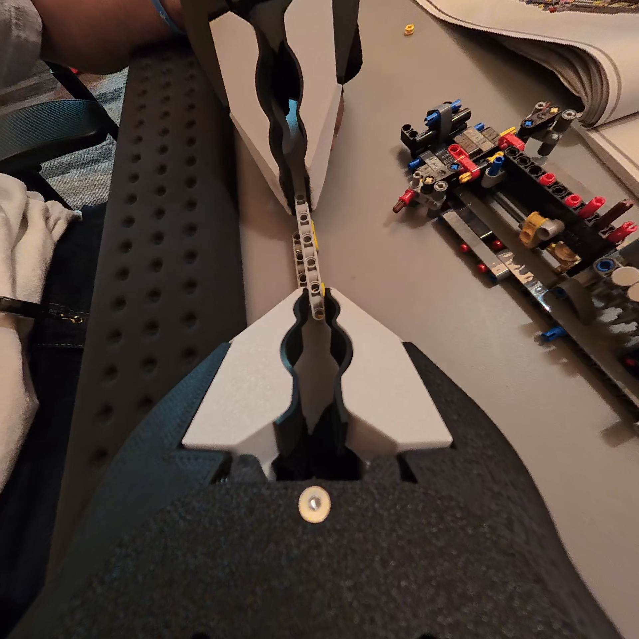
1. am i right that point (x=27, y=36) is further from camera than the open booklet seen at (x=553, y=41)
Yes.
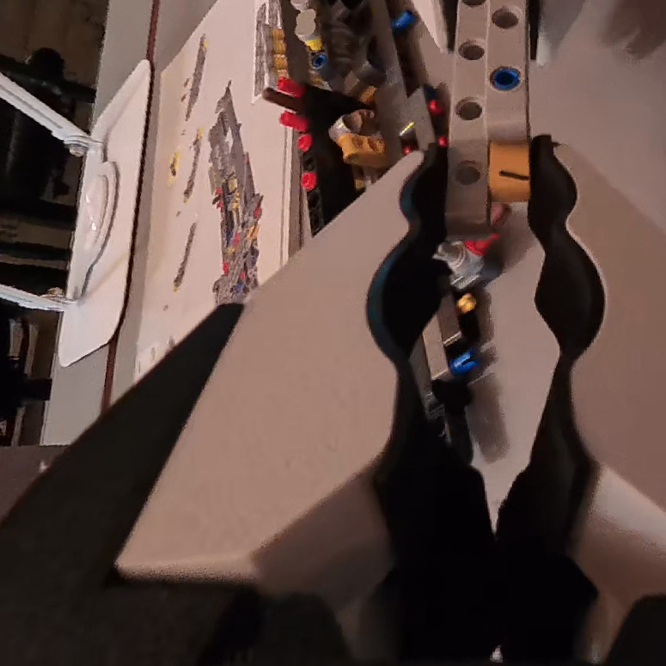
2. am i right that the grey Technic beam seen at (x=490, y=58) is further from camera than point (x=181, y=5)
No.
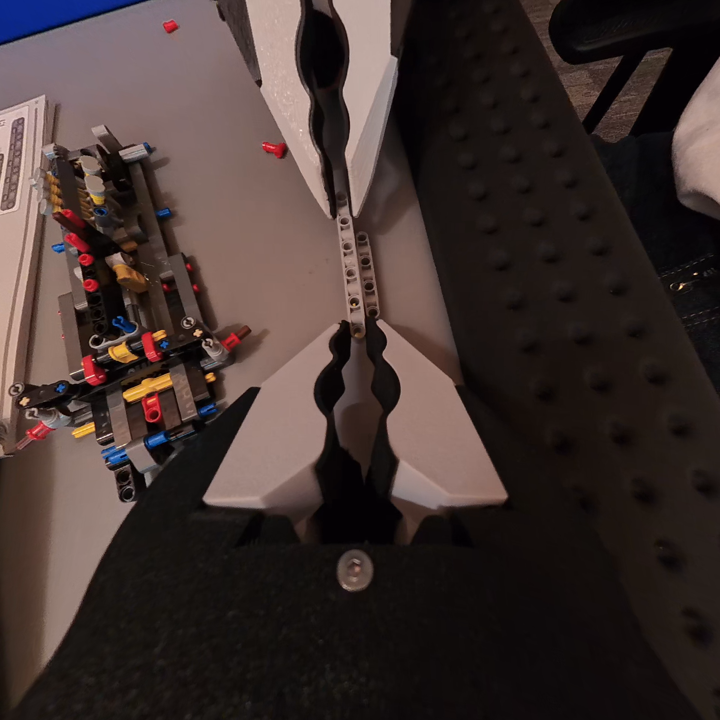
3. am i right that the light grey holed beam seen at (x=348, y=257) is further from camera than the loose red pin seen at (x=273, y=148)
No.
